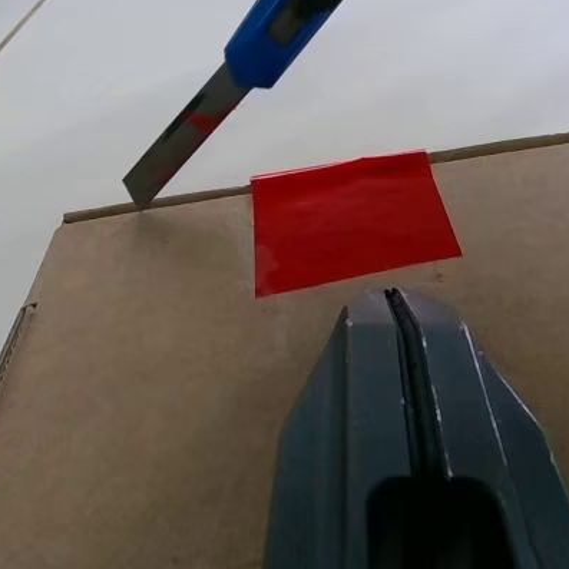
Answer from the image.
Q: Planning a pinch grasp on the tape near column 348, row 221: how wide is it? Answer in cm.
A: approximately 4.4 cm
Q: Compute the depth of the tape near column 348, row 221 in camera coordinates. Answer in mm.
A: approximately 129 mm
